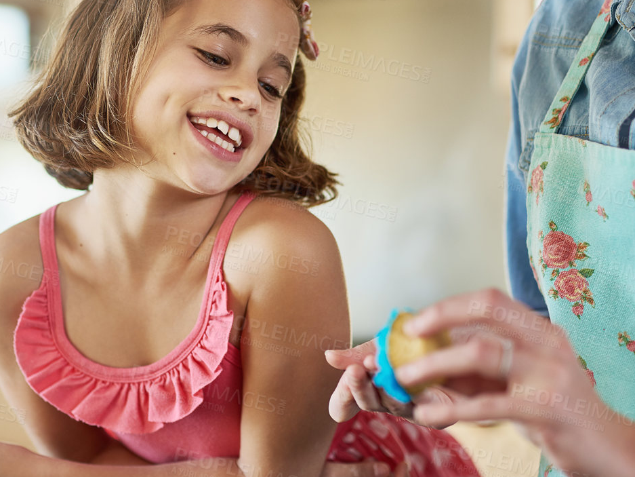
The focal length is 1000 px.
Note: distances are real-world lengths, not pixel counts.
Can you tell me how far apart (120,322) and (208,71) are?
306mm

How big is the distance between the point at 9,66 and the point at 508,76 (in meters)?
1.67

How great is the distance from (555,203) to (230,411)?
0.42 metres

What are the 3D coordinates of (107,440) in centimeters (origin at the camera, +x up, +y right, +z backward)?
(-25, -26, -124)

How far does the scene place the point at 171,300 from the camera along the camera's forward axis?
44.6 inches

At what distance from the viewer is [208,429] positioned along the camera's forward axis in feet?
3.68

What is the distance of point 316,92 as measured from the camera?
3312mm

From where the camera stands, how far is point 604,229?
964 mm

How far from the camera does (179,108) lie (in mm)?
1085

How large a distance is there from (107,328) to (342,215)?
2.14 metres

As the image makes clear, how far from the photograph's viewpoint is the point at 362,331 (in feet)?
10.2

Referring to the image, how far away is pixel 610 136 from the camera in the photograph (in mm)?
976

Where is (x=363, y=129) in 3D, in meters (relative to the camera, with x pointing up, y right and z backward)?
(0.35, 0.15, -3.22)

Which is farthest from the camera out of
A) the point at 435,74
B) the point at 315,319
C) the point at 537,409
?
the point at 435,74

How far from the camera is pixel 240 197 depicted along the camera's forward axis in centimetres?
118

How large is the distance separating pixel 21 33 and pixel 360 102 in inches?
45.3

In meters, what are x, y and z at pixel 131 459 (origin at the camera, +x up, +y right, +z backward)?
(-0.27, -0.23, -1.20)

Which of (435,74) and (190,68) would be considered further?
(435,74)

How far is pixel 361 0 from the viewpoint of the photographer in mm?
3119

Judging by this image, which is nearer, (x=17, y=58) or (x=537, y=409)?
(x=537, y=409)

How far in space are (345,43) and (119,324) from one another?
2.17 metres

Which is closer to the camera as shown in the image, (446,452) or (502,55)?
(446,452)

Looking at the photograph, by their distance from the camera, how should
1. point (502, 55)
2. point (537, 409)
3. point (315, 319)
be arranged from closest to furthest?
point (537, 409)
point (315, 319)
point (502, 55)
